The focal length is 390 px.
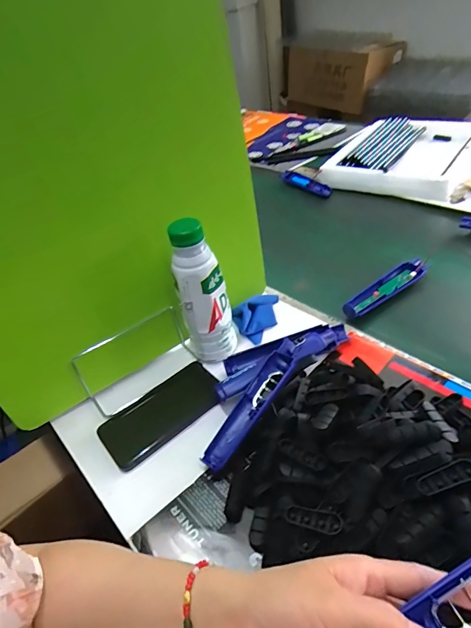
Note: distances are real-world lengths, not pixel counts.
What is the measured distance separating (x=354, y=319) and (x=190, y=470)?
1.043 feet

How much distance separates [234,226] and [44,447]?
809 mm

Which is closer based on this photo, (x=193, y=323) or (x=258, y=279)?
(x=193, y=323)

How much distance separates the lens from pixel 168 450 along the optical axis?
451 millimetres

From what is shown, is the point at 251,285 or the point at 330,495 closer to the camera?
the point at 330,495

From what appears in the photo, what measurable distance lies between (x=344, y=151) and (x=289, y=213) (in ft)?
0.745

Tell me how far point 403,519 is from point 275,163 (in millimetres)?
1029

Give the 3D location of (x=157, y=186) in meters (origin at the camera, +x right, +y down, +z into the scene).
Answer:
(-0.078, -0.128, 0.388)

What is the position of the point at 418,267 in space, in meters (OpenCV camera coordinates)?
(0.297, -0.076, 0.627)

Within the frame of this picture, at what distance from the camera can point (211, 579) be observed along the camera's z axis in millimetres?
262

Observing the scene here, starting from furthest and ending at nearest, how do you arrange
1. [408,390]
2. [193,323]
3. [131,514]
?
[193,323] > [408,390] > [131,514]

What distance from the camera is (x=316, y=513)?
0.335 meters

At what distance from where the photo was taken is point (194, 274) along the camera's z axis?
45.4cm

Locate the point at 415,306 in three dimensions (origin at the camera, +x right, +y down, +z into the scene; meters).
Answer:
(0.280, -0.012, 0.601)

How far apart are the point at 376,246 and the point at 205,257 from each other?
447 mm

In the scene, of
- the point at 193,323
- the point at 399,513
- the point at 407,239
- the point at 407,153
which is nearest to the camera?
the point at 399,513

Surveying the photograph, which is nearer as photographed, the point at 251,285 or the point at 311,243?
the point at 251,285

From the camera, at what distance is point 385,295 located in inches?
23.60

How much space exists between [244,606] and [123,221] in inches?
13.86

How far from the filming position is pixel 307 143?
1.219m

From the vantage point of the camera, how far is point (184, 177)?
15.90 inches

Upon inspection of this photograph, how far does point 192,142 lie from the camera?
365 millimetres

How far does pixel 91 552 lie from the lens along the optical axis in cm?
32.3
